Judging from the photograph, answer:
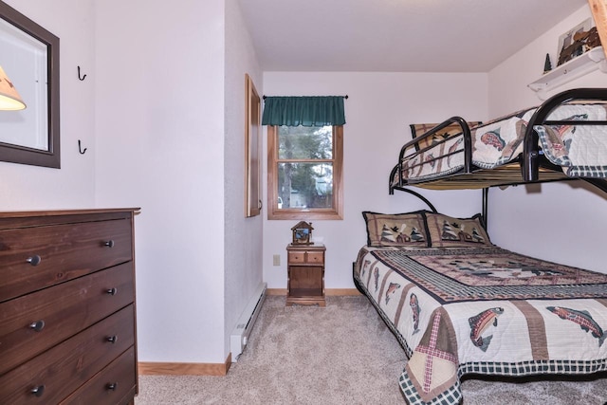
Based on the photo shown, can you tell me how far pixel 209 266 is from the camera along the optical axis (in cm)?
189

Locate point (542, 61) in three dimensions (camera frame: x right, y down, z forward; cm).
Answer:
(203, -120, 281)

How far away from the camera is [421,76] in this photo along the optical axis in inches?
143

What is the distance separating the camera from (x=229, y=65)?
202 centimetres

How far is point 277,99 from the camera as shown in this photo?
3.50m

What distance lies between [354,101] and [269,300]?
229 centimetres

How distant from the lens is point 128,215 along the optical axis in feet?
4.60

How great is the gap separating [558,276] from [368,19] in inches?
86.0

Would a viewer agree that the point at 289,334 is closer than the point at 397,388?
No

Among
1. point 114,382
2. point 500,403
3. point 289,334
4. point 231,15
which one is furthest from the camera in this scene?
point 289,334

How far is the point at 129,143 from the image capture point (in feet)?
6.24

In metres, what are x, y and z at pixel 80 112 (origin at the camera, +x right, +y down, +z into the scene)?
(-1.19, -0.48, 1.75)

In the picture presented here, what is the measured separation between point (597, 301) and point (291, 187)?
2.68m

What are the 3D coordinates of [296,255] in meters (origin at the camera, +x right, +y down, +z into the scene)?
(-0.07, 0.52, 3.23)

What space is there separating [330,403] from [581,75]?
2.85 meters

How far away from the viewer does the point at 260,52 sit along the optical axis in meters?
3.12

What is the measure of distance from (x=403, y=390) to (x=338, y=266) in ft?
7.21

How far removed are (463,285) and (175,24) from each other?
2.15 meters

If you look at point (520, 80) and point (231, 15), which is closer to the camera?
point (231, 15)

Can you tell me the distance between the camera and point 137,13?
1887 millimetres

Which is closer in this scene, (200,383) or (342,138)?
(200,383)

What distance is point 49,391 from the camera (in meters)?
0.97

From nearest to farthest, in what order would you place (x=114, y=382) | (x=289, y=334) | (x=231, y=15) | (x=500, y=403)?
(x=114, y=382) < (x=500, y=403) < (x=231, y=15) < (x=289, y=334)
